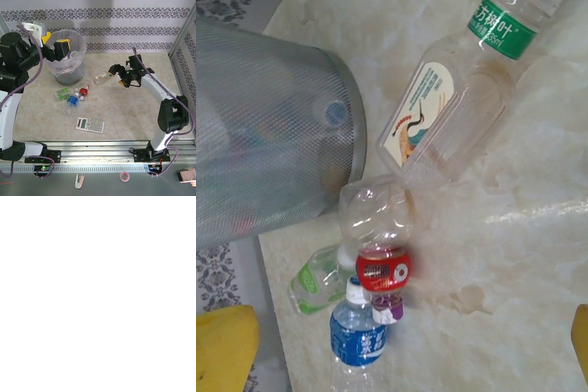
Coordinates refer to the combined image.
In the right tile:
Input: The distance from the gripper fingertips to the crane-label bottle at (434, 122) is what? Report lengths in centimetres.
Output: 14.9 cm.
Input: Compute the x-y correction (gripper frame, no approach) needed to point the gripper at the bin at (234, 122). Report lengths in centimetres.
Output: Left by 14.7 cm, then up by 1.5 cm.
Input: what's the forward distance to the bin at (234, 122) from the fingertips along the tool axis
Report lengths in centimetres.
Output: 19.5 cm.
